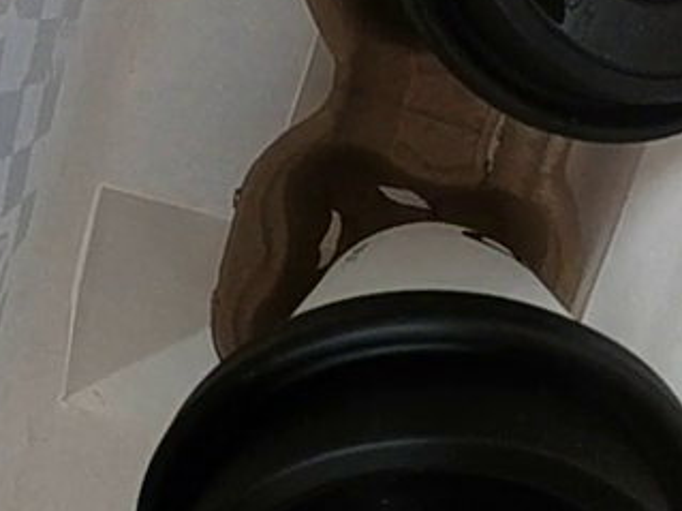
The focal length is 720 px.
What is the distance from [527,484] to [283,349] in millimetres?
33

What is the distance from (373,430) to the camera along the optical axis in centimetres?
7.7

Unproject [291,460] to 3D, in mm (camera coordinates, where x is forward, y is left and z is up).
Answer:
(78, 6, -23)

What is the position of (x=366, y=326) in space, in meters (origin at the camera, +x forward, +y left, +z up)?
(0.086, -0.003, -0.008)

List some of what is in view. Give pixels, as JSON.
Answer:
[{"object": "brown pulp carrier", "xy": [368, 127]}]

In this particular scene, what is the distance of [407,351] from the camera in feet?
0.281

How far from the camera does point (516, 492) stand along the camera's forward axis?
75 millimetres

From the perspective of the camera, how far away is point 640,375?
0.085m

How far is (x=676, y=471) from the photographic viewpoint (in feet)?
0.280

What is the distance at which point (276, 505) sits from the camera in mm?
78

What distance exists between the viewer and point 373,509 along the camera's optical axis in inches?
3.04

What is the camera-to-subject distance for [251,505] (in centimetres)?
7.8
